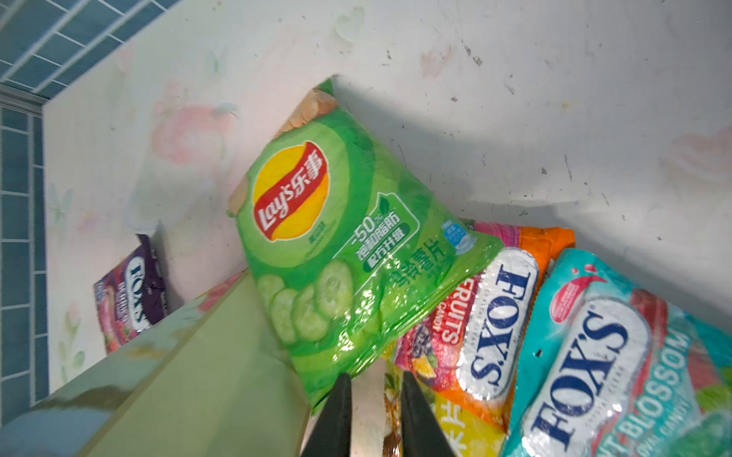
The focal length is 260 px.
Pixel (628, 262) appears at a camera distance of 170 mm.
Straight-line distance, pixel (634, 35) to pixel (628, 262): 144 mm.
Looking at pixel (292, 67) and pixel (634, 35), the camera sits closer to pixel (634, 35).
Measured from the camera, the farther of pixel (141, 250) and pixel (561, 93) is pixel (141, 250).
